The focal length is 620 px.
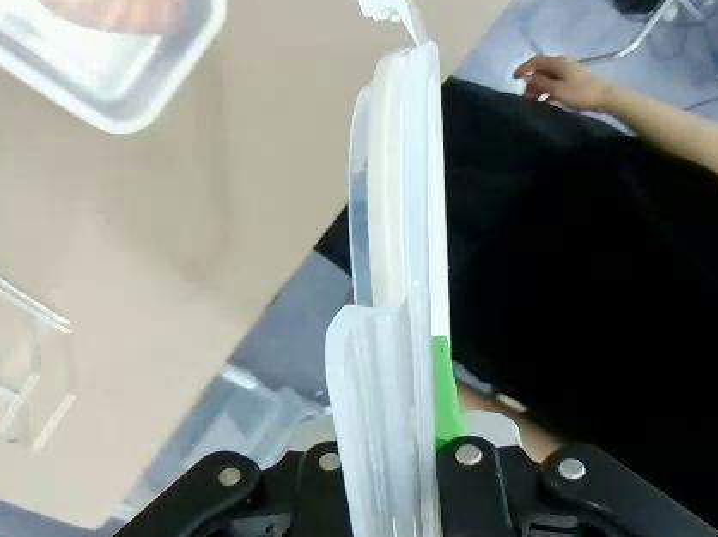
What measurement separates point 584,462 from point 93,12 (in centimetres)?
42.0

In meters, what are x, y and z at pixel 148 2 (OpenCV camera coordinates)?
(-0.154, -0.189, 0.405)

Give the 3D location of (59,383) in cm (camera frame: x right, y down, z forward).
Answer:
(-27.3, 10.6, 51.9)

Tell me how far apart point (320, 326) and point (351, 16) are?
137.1cm

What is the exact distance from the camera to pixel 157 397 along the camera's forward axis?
581 millimetres

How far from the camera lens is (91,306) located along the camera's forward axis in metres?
0.51

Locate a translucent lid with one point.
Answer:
(394, 380)

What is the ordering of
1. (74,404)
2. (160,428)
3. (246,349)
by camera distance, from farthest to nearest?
(246,349) > (160,428) > (74,404)

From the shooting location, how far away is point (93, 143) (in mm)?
458

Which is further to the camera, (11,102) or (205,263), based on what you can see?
(205,263)

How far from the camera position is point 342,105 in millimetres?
563

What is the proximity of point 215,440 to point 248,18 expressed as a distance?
4.512 feet

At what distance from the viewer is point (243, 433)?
5.563ft

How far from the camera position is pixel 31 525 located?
5.271 feet

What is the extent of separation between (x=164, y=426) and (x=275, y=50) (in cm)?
37.6

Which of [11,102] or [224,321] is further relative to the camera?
[224,321]

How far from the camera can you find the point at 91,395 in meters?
0.54

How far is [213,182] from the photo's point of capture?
0.53 meters
